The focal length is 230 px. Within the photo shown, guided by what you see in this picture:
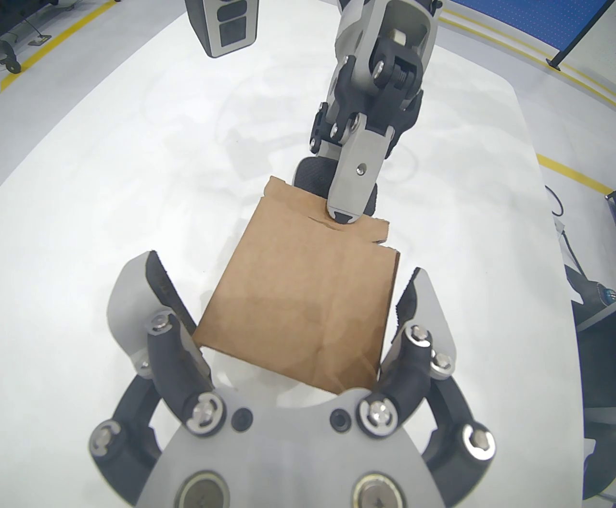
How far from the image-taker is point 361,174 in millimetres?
121

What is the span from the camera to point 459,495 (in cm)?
5.0

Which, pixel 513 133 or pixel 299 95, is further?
pixel 513 133

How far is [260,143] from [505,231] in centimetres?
29.7

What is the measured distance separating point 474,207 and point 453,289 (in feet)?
0.389

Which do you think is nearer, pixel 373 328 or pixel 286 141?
pixel 373 328

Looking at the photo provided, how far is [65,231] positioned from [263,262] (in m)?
0.188

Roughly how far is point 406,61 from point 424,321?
11.3 centimetres

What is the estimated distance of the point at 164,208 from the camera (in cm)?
20.1

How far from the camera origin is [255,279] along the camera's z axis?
0.105 m

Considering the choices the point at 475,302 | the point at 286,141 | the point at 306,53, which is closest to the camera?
the point at 475,302

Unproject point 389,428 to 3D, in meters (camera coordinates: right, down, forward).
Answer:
(0.022, 0.040, 0.052)

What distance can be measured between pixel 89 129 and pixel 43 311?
0.186m

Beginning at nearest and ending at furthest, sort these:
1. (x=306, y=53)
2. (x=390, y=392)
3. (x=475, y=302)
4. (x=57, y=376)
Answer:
(x=390, y=392) < (x=57, y=376) < (x=475, y=302) < (x=306, y=53)

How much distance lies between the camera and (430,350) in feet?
0.252

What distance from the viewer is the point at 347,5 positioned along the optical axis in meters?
0.130

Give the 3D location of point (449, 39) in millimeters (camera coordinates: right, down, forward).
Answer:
(1326, -1863, 1791)

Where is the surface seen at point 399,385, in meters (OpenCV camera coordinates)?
(0.031, 0.037, 0.066)

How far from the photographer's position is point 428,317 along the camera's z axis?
9.0cm

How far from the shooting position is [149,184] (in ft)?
0.680

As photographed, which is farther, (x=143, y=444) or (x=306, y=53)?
(x=306, y=53)

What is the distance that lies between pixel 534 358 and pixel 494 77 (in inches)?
20.98

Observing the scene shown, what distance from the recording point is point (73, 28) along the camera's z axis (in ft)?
4.203
